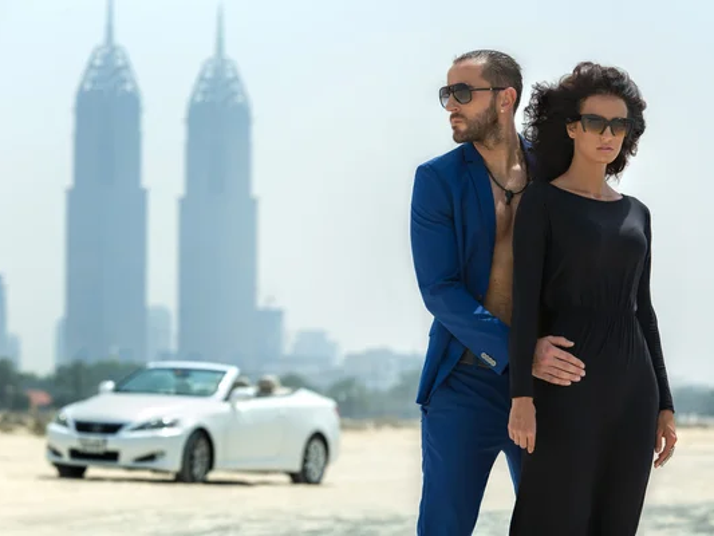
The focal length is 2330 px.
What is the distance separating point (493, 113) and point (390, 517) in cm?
1032

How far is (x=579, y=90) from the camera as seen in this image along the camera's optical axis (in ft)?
22.0

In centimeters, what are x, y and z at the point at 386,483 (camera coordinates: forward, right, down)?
(2638, 33, 243)

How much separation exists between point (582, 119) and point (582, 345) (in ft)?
2.31

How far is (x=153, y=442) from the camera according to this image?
23315mm

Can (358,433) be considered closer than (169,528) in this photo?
No

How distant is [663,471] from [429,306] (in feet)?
73.1

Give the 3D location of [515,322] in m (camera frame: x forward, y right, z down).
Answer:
(6.39, 0.43, 0.15)

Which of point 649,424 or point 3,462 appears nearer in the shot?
point 649,424

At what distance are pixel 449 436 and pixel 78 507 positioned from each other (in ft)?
40.9

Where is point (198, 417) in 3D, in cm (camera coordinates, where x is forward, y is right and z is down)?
(2394, -162, 153)

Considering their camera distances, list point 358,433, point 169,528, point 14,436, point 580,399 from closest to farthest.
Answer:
1. point 580,399
2. point 169,528
3. point 14,436
4. point 358,433

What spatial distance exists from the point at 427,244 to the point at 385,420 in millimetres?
64434

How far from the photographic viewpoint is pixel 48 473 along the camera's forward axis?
27071mm

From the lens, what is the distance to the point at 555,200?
6461 mm

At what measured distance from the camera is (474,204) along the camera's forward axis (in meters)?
6.99

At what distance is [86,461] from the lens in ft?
78.7

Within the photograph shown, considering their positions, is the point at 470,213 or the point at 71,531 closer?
the point at 470,213

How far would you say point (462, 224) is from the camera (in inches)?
276

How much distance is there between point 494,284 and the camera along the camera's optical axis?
6955 mm

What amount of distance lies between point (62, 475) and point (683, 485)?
657cm

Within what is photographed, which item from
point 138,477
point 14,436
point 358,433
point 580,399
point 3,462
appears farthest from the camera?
point 358,433

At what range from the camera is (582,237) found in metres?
6.39
